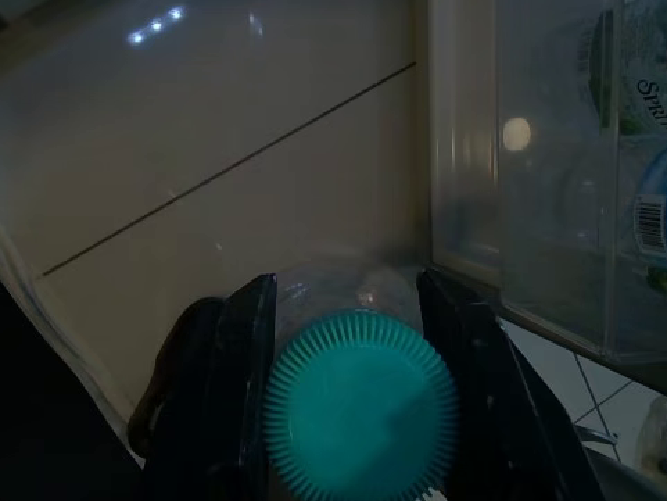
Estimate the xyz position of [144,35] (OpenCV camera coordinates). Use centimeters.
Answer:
(-20.5, -23.3, 59.8)

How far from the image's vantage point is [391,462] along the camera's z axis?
7.9 cm

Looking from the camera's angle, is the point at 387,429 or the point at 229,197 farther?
the point at 229,197

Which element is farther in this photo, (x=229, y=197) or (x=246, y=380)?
(x=229, y=197)

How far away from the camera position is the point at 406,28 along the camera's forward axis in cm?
67.6

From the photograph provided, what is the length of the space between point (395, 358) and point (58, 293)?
2.096 ft

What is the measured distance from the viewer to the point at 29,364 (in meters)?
0.648

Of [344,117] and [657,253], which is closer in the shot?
[657,253]

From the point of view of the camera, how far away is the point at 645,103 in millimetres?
284

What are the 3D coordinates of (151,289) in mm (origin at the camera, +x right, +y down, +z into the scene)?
(-214, 45, 657)

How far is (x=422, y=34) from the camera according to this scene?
0.637 metres

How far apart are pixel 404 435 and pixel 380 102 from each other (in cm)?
64.9

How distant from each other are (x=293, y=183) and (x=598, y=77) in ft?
1.382

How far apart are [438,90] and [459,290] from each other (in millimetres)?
555

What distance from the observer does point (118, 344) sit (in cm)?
65.9

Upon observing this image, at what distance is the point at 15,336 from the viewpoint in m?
0.638

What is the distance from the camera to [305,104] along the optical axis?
2.183 ft
